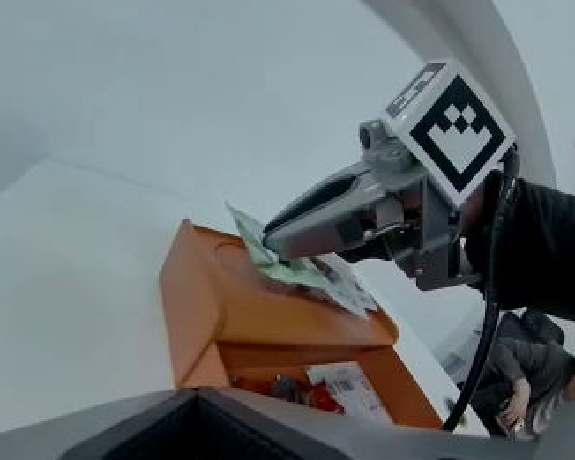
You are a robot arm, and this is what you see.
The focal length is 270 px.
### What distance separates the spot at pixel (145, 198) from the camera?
440 millimetres

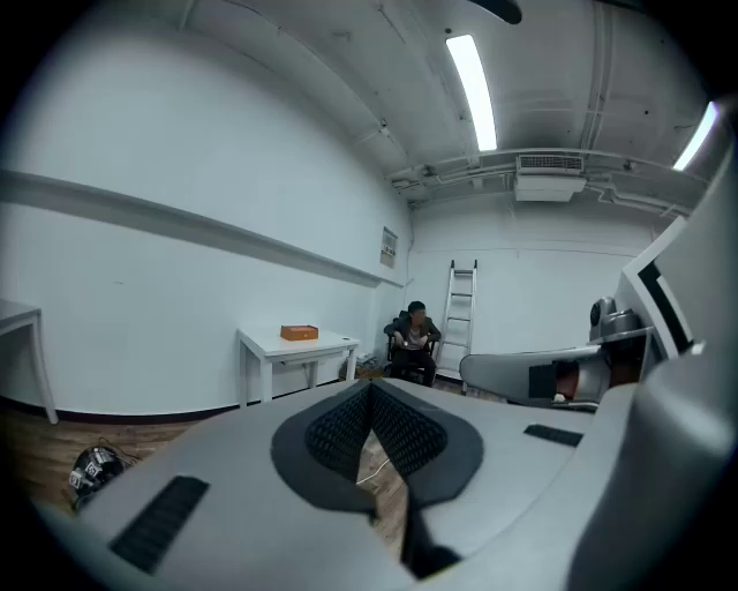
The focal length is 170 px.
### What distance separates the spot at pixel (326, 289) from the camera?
1959 millimetres

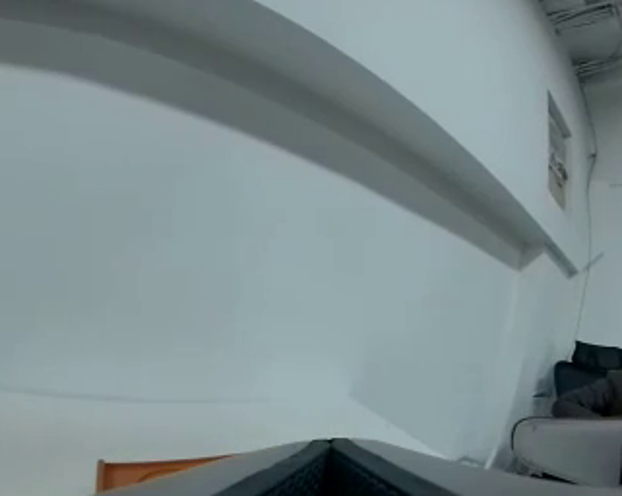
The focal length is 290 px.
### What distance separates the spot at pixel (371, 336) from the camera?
778 millimetres

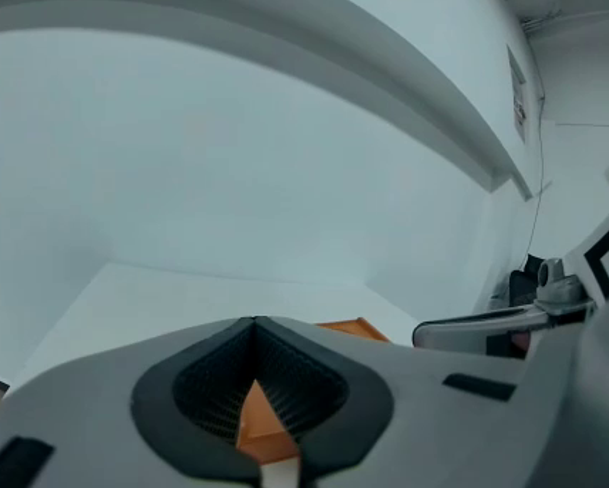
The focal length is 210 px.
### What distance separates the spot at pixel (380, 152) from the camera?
683 millimetres

